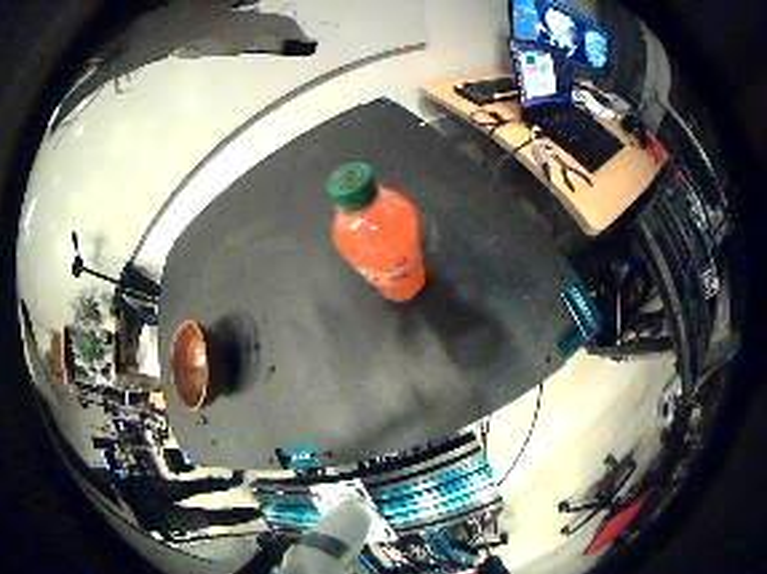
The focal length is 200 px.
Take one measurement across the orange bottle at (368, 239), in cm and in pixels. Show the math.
Real size ≈ 6.8 cm
Edge pixels: (347, 261), (407, 201)
Size in pixels = √((407 - 347)² + (261 - 201)²) = 85 px
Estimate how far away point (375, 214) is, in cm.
13.8
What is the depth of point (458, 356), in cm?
25.7
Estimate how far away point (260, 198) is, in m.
0.551
